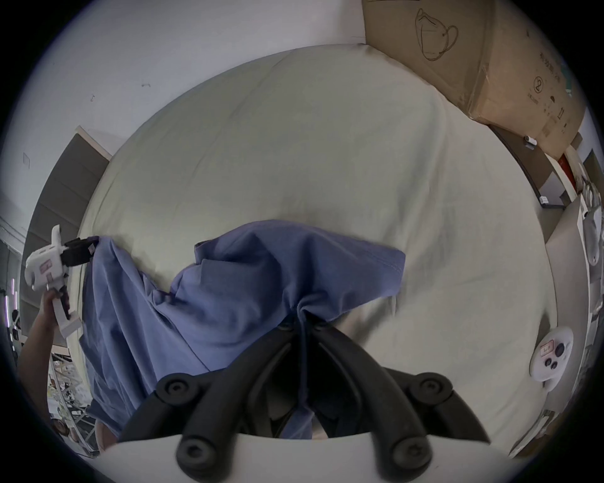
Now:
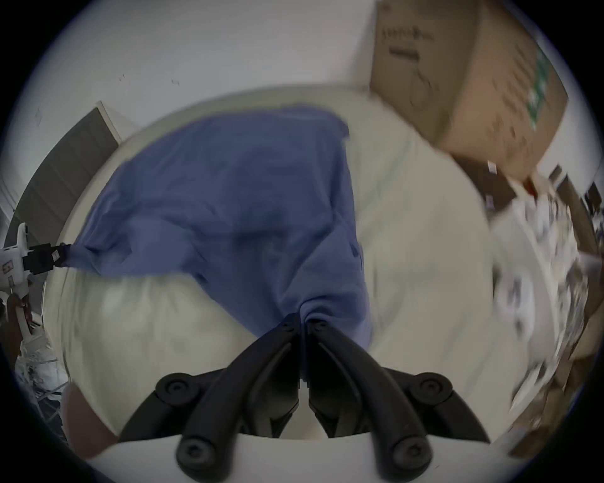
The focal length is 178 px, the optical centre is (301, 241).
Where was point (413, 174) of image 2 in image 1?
[452, 166]
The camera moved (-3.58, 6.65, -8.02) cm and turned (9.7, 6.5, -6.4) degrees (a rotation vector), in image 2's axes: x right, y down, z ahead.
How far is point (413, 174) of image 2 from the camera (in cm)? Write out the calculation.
Match in image 1: (452, 166)
Lens distortion: too large to triangulate
Depth by eye: about 22.0 cm
